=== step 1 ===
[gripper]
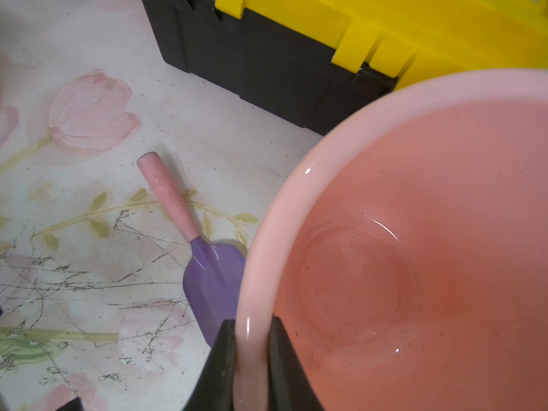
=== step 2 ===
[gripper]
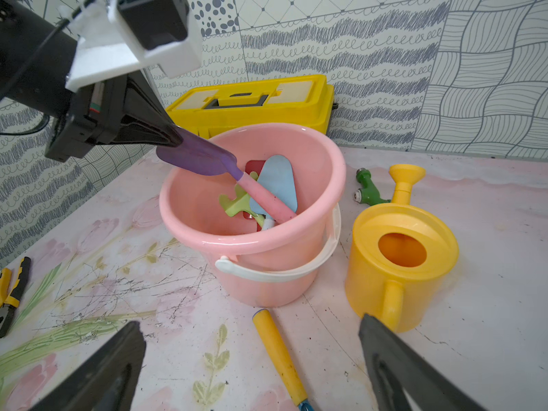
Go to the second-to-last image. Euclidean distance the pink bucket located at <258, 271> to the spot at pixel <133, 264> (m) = 0.220
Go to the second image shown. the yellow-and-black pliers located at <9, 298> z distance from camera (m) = 0.379
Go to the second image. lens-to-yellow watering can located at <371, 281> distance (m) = 0.257
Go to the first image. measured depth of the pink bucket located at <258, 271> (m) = 0.080
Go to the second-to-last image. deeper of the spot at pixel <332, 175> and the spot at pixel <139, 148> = spot at pixel <139, 148>
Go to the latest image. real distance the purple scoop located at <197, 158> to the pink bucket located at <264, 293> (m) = 0.179
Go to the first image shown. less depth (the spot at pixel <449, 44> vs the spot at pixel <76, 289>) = spot at pixel <449, 44>
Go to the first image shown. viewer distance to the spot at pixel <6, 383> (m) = 0.193
